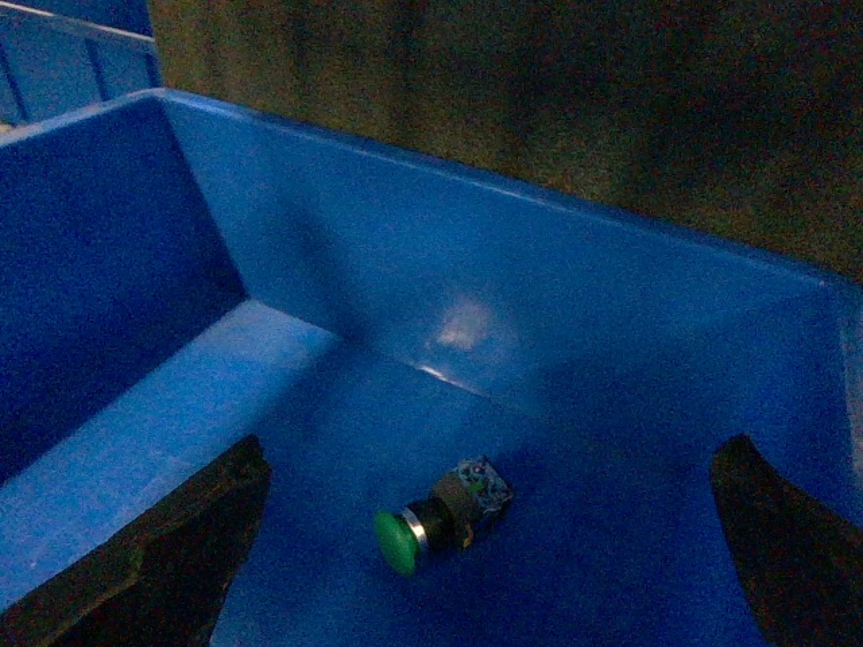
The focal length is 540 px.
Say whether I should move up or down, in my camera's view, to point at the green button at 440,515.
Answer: Looks like down.
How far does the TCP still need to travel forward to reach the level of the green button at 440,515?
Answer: 13.2cm or so.
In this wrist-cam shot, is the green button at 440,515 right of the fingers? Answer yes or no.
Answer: No
